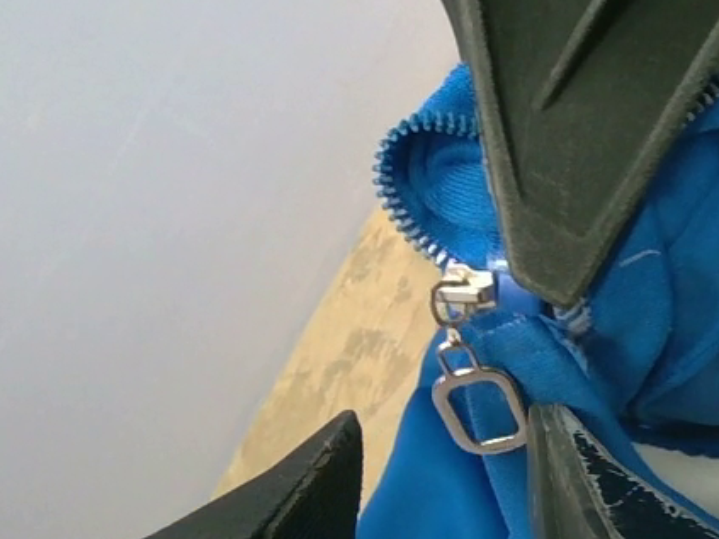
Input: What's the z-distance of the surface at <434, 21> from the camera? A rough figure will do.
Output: 79 centimeters.
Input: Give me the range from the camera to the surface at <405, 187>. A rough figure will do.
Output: 14 centimeters.
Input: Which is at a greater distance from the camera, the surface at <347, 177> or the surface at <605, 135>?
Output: The surface at <347, 177>.
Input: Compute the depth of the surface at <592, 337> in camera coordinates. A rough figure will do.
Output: 14 centimeters.
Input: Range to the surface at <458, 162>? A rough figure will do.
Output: 14 centimeters.
